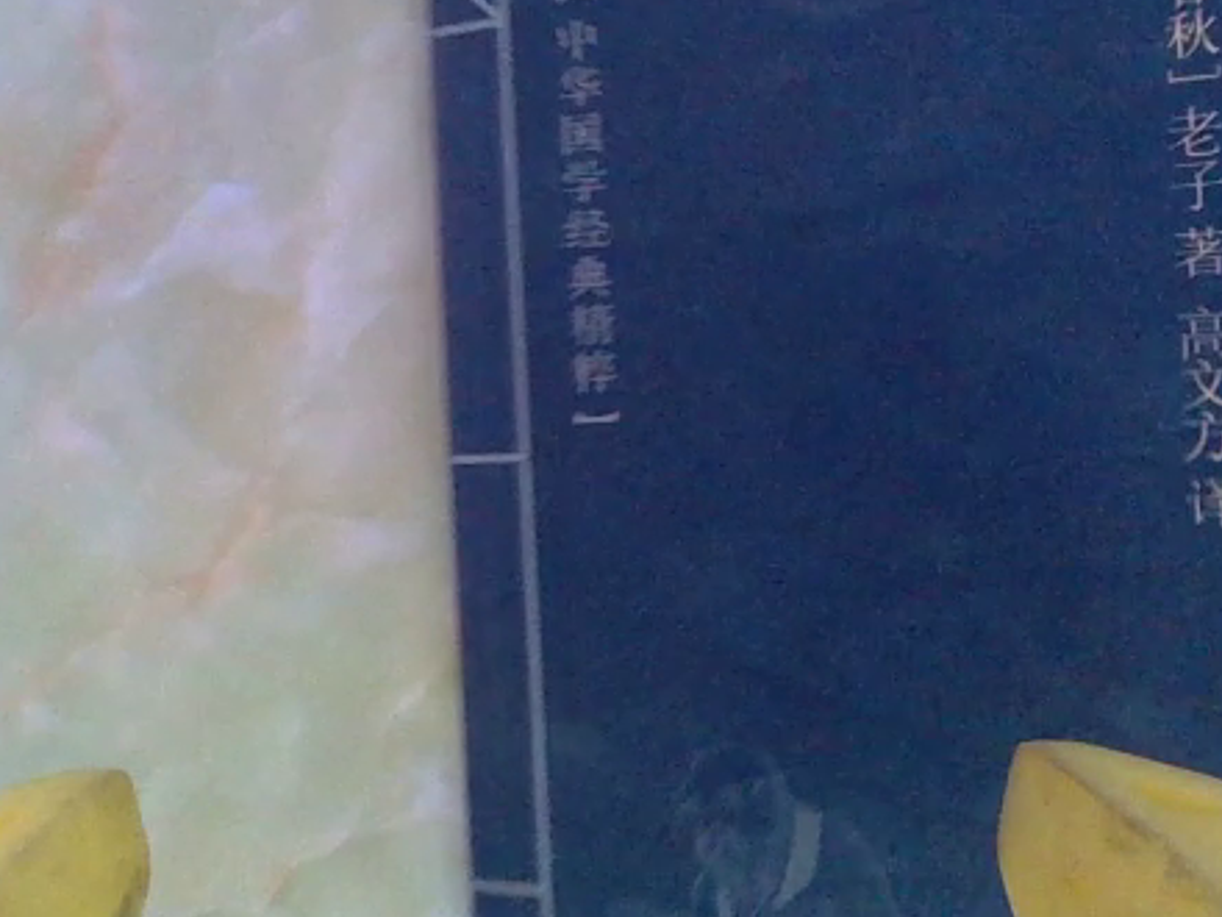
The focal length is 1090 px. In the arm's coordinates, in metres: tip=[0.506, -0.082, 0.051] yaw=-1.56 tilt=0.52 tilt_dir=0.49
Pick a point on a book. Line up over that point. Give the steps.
Book: at (940, 370)
Spot straight below the gripper: (633, 716)
Error right in the image ~ 0.033 m
Error up in the image ~ 0.038 m
Image right, in the arm's axes = (cos(yaw), sin(yaw)) = (cos(-1.56), sin(-1.56)) = (0.011, -1.000)
Image up, in the arm's axes = (-sin(yaw), cos(yaw)) = (1.000, 0.011)
Move = error right * image right + error up * image up = 0.033 * (0.011, -1.000) + 0.038 * (1.000, 0.011) = (0.038, -0.033) m
Goal = tip + move = (0.506, -0.082) + (0.038, -0.033) = (0.544, -0.115) m
Length of the move = sqrt(0.038**2 + (-0.033)**2) = 0.050 m
Lined up before moving (within 0.02 m)? 0.050 >= 0.02, so no
